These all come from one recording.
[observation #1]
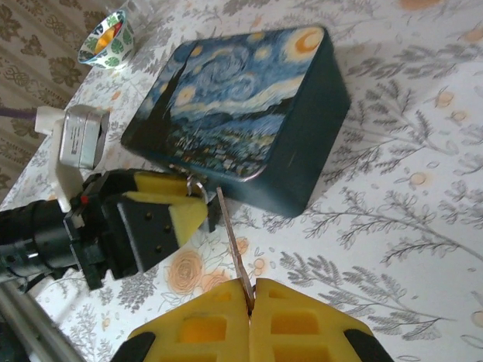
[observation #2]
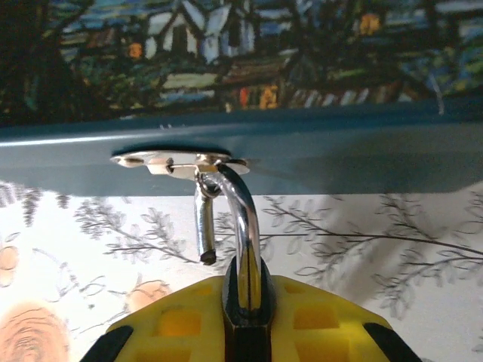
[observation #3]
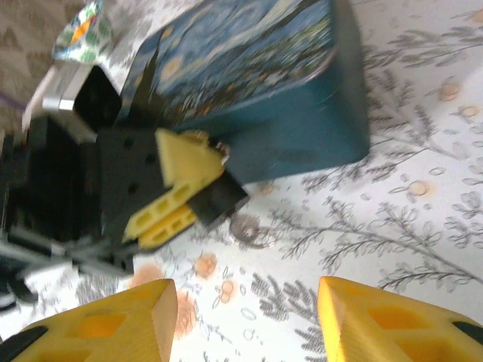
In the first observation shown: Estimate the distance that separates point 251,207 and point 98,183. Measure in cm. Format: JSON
{"value_cm": 12.5}
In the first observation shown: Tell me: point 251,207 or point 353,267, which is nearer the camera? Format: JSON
{"value": "point 353,267"}
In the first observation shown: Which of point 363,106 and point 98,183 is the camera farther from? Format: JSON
{"value": "point 363,106"}
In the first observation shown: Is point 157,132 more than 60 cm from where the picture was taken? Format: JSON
{"value": false}
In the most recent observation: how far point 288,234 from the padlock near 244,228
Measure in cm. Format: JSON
{"value_cm": 3.5}
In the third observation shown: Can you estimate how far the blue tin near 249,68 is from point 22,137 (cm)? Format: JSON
{"value_cm": 11.7}
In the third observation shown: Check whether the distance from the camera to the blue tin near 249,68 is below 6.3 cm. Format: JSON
{"value": false}
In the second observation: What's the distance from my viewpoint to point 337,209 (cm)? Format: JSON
{"value_cm": 10.9}
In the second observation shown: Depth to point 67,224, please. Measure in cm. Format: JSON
{"value_cm": 13.0}
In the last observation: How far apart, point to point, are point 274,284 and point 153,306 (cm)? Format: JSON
{"value_cm": 11.9}
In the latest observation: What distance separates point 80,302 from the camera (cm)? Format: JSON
{"value_cm": 26.2}
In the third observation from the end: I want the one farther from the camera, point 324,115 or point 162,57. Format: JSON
{"value": "point 162,57"}
